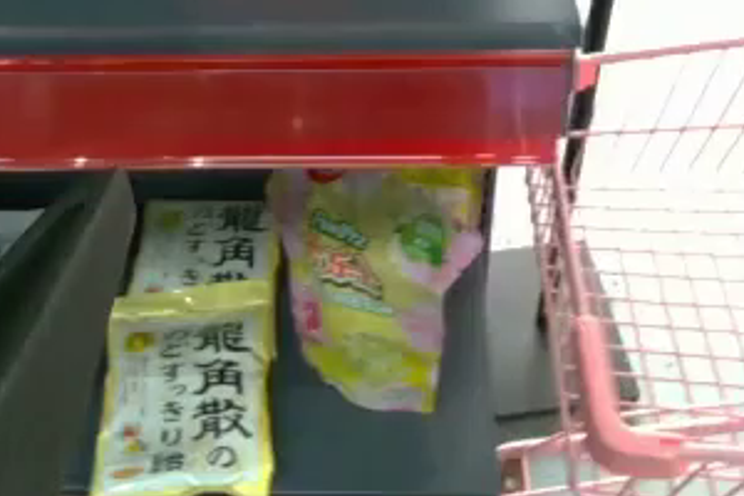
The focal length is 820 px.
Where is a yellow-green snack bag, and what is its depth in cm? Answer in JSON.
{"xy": [192, 338], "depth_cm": 61.0}
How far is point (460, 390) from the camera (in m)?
0.604
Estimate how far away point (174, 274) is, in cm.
65.0
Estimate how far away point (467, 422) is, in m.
0.586
